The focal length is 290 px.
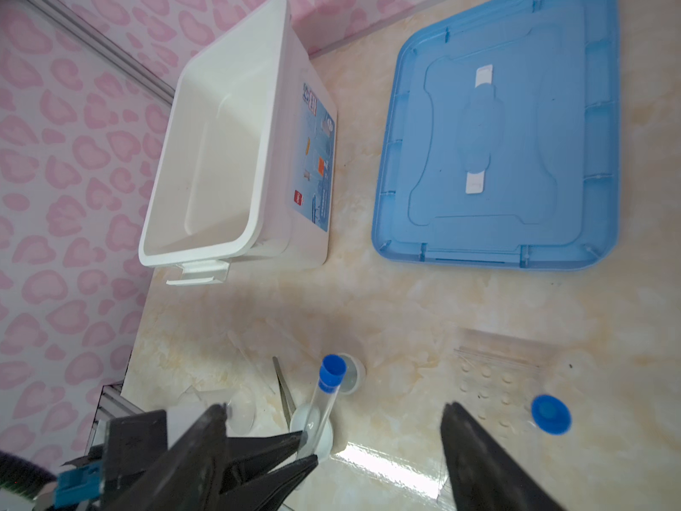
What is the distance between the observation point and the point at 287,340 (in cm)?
44.0

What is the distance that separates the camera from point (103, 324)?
69.1cm

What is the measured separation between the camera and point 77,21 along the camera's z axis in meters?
0.612

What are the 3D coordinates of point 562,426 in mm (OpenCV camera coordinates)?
(107, 77, 141)

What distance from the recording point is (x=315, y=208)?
0.402 metres

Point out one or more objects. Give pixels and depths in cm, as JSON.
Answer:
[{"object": "tabletop", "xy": [412, 301], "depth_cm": 35.7}, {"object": "white box", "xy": [227, 145], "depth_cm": 52.0}, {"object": "blue lid", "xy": [497, 145], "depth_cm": 34.4}]

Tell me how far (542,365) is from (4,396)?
927mm

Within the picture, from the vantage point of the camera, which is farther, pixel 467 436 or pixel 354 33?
pixel 354 33

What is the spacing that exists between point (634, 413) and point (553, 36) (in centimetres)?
37.5

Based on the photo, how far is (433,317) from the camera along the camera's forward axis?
0.340 m

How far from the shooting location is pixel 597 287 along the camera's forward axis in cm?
27.3

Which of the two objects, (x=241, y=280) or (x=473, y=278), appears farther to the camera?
(x=241, y=280)

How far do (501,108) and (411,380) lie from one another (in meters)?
0.323

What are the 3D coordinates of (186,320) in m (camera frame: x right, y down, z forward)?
(-0.320, 0.126, 0.584)

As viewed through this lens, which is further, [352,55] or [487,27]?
[352,55]

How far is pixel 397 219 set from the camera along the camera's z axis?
38.8 centimetres

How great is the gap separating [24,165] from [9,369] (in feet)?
1.283

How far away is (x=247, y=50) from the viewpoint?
16.83 inches
